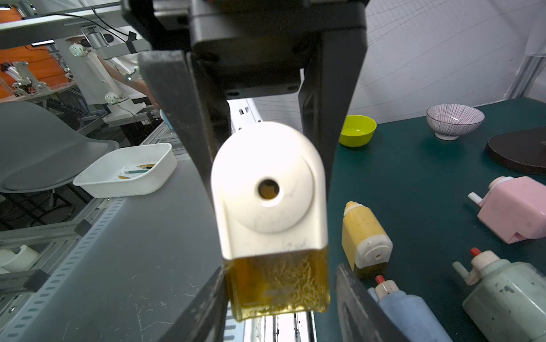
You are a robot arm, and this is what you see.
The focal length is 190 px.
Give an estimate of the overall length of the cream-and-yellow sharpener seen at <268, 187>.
~7.8 centimetres
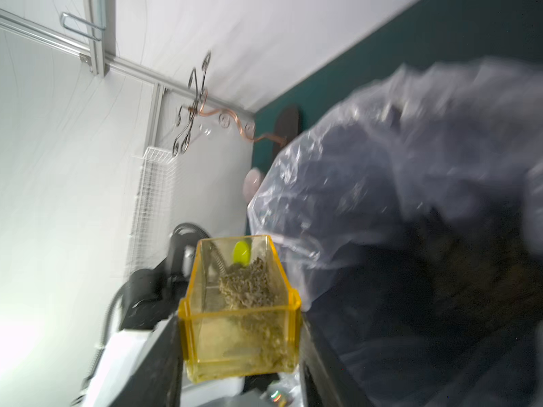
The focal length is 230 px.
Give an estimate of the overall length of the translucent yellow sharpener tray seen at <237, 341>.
~6.8 centimetres
